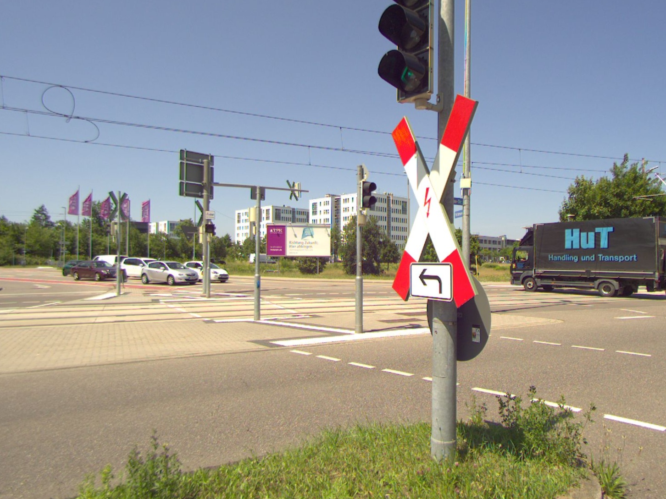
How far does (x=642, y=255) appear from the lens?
67.0 feet

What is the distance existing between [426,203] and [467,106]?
0.70m

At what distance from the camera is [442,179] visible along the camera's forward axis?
291cm

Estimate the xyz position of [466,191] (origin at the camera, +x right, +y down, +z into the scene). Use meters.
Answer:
(3.91, -1.63, 13.07)

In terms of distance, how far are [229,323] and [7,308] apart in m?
8.38

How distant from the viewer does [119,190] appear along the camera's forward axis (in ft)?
67.8

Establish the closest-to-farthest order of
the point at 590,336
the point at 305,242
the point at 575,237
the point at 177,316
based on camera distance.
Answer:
1. the point at 590,336
2. the point at 177,316
3. the point at 575,237
4. the point at 305,242

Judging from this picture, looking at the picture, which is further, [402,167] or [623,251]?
[623,251]

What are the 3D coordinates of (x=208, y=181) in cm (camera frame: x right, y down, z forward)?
(-599, -317, 2211)

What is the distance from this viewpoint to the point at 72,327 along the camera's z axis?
10348 millimetres

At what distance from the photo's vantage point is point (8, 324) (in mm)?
11305

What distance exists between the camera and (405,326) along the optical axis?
32.5 feet

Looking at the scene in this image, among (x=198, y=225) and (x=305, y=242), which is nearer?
(x=198, y=225)

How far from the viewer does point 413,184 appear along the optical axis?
126 inches

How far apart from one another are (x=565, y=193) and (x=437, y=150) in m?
41.1

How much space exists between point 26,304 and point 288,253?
41.7m

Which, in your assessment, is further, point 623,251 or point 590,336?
point 623,251

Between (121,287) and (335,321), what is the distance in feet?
56.6

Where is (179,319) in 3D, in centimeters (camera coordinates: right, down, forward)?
(-395, 173, 1185)

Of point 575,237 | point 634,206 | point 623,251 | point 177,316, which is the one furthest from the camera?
point 634,206

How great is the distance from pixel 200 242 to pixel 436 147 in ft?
66.3

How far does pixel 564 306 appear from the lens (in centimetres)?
1472

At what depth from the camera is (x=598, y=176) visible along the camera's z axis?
42.1 m
